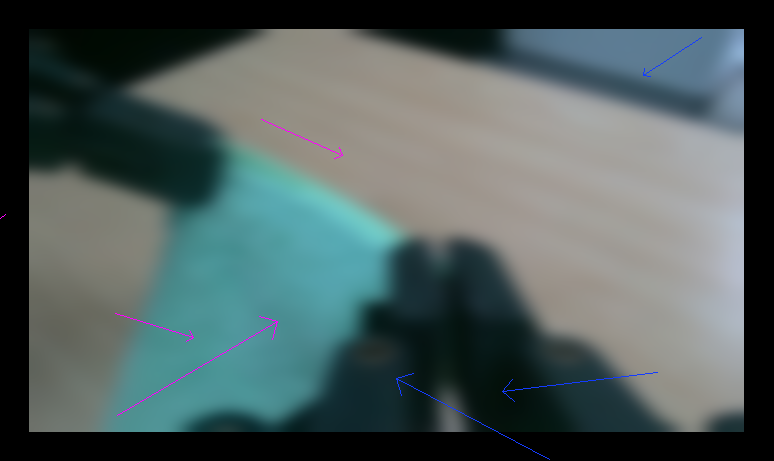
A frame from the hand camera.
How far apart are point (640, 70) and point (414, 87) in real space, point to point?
About 1.462 m.

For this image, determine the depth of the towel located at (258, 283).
Around 0.140 m.

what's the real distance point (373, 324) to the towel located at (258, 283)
It's about 0.065 m.

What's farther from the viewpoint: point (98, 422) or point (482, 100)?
Farther: point (482, 100)

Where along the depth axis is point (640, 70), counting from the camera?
Point (640, 70) sits about 1.551 m away.

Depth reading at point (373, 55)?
Around 0.482 m.

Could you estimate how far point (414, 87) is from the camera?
Estimated at 0.420 m.

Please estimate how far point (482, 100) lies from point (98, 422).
Roughly 0.341 m in a straight line.

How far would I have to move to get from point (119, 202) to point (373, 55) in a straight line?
My estimate is 0.282 m.

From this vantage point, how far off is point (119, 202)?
0.326 m.

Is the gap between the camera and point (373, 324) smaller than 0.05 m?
No

